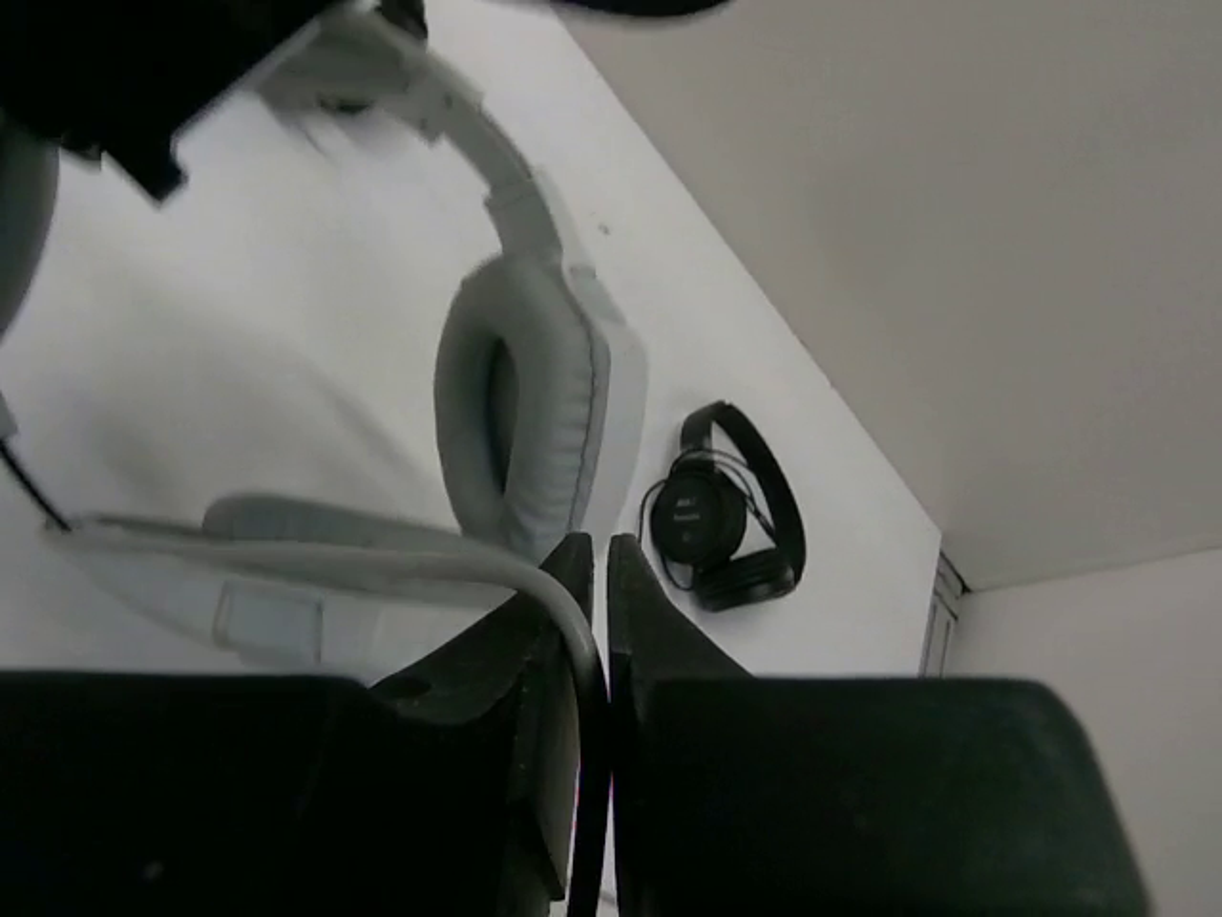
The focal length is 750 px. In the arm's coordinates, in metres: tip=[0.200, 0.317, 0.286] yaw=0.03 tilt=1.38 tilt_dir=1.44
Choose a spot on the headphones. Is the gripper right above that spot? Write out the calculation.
Headphones: at (701, 505)
Where the gripper would land: (246, 697)
Gap right in the picture ≈ 0.259 m
Gap up in the picture ≈ 0.150 m
Picture right, in the arm's axes = (cos(yaw), sin(yaw)) = (cos(0.03), sin(0.03)) = (1.000, 0.030)
Picture up, in the arm's axes = (-sin(yaw), cos(yaw)) = (-0.030, 1.000)
Move = gap right × picture right + gap up × picture up = 0.259 × (1.000, 0.030) + 0.150 × (-0.030, 1.000) = (0.255, 0.158) m
Target = tip + move = (0.200, 0.317) + (0.255, 0.158) = (0.455, 0.475) m
Length of the move = √(0.255² + 0.158²) = 0.300 m
Lined up (within 0.02 m)? 0.300 ≥ 0.02, so no
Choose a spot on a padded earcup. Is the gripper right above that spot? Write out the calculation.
Padded earcup: at (524, 358)
Where the gripper would land: (246, 697)
Gap right in the picture ≈ 0.020 m
Gap up in the picture ≈ 0.090 m
Picture right, in the arm's axes = (cos(yaw), sin(yaw)) = (cos(0.03), sin(0.03)) = (1.000, 0.030)
Picture up, in the arm's axes = (-sin(yaw), cos(yaw)) = (-0.030, 1.000)
Move = gap right × picture right + gap up × picture up = 0.020 × (1.000, 0.030) + 0.090 × (-0.030, 1.000) = (0.017, 0.091) m
Target = tip + move = (0.200, 0.317) + (0.017, 0.091) = (0.217, 0.408) m
Length of the move = √(0.017² + 0.091²) = 0.093 m
Lined up (within 0.02 m)? 0.093 ≥ 0.02, so no
